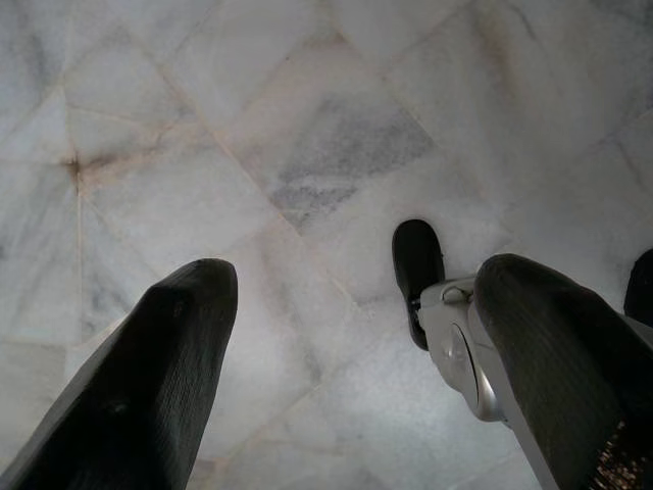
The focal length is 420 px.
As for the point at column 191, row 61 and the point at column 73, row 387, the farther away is the point at column 191, row 61.
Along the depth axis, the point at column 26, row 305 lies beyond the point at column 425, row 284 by 12.0 centimetres.
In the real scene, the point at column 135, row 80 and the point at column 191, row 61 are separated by 10.3 centimetres, point to point.
